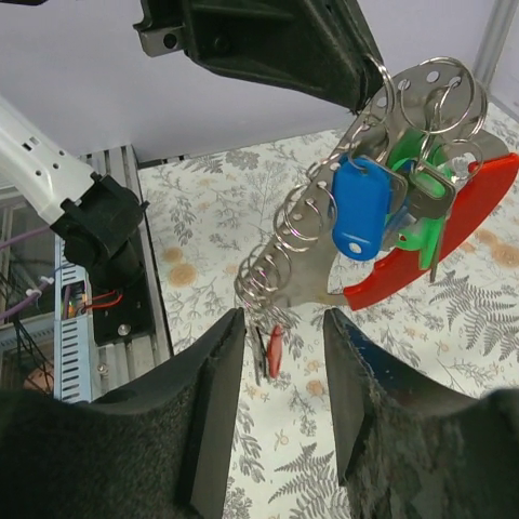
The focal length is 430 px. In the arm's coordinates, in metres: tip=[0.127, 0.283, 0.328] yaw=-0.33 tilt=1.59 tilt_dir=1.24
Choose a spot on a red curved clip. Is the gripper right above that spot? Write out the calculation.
Red curved clip: at (395, 270)
Where the gripper would land: (294, 509)
Error right in the image ≈ 0.053 m
Error up in the image ≈ 0.052 m
Image right, in the arm's axes = (cos(yaw), sin(yaw)) = (cos(-0.33), sin(-0.33)) = (0.946, -0.324)
Image up, in the arm's axes = (-sin(yaw), cos(yaw)) = (0.324, 0.946)
Move = error right * image right + error up * image up = 0.053 * (0.946, -0.324) + 0.052 * (0.324, 0.946) = (0.067, 0.032) m
Target = tip + move = (0.127, 0.283) + (0.067, 0.032) = (0.194, 0.315) m
Distance to move = sqrt(0.067^2 + 0.032^2) = 0.074 m
Lined up (within 0.02 m)? 0.074 >= 0.02, so no
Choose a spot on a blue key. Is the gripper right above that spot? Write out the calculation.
Blue key: at (361, 191)
Where the gripper would land: (294, 509)
Error right in the image ≈ 0.028 m
Error up in the image ≈ 0.040 m
Image right, in the arm's axes = (cos(yaw), sin(yaw)) = (cos(-0.33), sin(-0.33)) = (0.946, -0.324)
Image up, in the arm's axes = (-sin(yaw), cos(yaw)) = (0.324, 0.946)
Move = error right * image right + error up * image up = 0.028 * (0.946, -0.324) + 0.040 * (0.324, 0.946) = (0.039, 0.029) m
Target = tip + move = (0.127, 0.283) + (0.039, 0.029) = (0.166, 0.312) m
Distance to move = sqrt(0.039^2 + 0.029^2) = 0.049 m
Lined up (within 0.02 m)? 0.049 >= 0.02, so no
